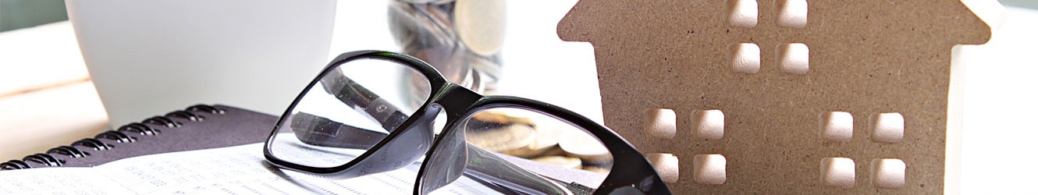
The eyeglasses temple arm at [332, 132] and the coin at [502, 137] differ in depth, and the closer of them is the coin.
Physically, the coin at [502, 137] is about 0.022 m in length.
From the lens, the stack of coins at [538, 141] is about 0.304 m away.
